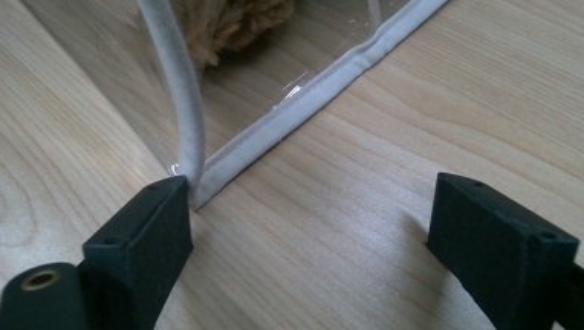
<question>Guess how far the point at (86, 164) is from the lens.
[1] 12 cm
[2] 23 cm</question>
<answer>1</answer>
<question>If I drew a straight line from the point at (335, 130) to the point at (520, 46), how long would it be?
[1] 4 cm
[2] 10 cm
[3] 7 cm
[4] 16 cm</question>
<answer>2</answer>
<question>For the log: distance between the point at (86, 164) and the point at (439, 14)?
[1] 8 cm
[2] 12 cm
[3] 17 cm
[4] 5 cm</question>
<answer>3</answer>
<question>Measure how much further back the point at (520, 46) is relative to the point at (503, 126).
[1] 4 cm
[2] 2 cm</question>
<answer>2</answer>
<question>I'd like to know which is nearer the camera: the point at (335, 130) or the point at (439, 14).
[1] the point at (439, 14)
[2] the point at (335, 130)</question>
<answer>2</answer>
